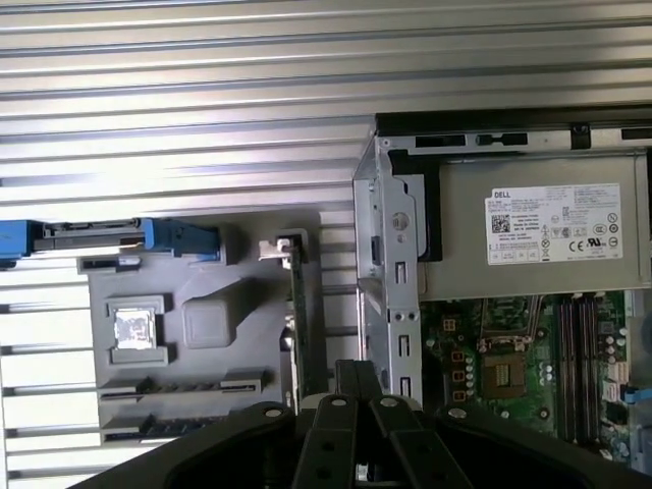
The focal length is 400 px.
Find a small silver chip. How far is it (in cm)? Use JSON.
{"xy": [134, 325], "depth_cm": 36.0}
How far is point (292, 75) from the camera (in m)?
0.376
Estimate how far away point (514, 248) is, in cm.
22.4
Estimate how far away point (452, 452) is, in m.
0.102
